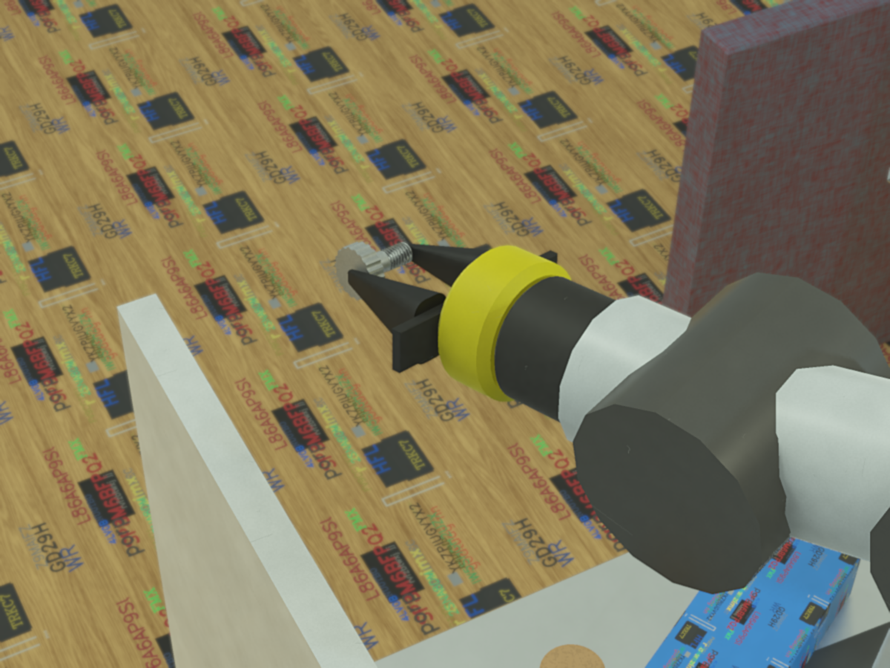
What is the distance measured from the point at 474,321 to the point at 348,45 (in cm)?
237.9

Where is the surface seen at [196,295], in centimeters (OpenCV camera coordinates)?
(-37.6, -5.9, 269.9)

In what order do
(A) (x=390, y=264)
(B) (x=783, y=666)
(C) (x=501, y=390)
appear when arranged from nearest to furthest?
1. (C) (x=501, y=390)
2. (A) (x=390, y=264)
3. (B) (x=783, y=666)

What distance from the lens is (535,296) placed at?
32.45 inches

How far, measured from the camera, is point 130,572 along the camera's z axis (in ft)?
7.650

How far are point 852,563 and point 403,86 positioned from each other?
2018 millimetres

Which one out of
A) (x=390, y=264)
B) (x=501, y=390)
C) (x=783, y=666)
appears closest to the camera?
(x=501, y=390)

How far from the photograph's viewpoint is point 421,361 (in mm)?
850

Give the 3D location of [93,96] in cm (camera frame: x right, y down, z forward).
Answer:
(-59.9, -40.6, 303.6)

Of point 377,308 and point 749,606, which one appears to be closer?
point 377,308

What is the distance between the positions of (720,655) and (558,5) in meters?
2.276

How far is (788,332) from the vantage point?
75.7cm

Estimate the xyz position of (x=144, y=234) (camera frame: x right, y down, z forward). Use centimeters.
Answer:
(-47.1, -15.5, 279.2)

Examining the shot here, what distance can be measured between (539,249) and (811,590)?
166.3cm

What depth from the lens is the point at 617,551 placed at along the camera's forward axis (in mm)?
2368

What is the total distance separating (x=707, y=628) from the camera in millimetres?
1125

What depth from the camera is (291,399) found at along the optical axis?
8.369ft

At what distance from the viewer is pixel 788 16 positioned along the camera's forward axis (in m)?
2.098

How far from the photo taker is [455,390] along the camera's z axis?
256.8cm

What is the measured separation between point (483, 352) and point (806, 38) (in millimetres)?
1379

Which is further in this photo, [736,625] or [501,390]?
[736,625]

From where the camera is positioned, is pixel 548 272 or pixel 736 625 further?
pixel 736 625

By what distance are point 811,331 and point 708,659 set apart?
40.6 cm
